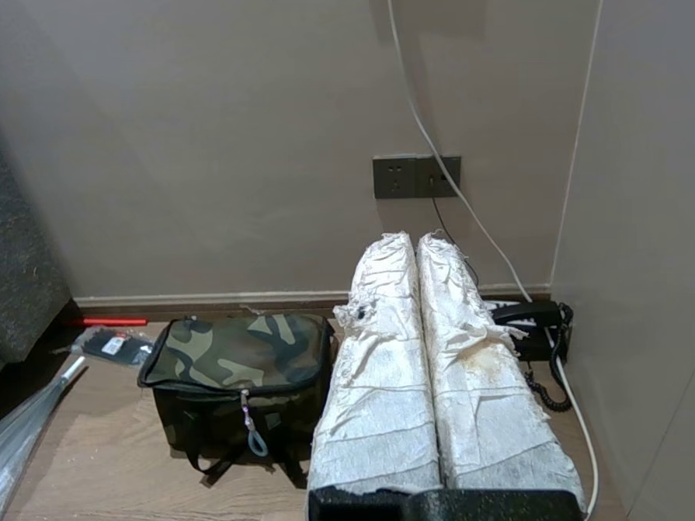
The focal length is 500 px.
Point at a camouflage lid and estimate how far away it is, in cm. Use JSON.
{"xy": [246, 352], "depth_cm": 89.9}
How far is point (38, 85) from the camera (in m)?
0.915
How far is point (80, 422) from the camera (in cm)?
100.9
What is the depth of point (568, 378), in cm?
103.7
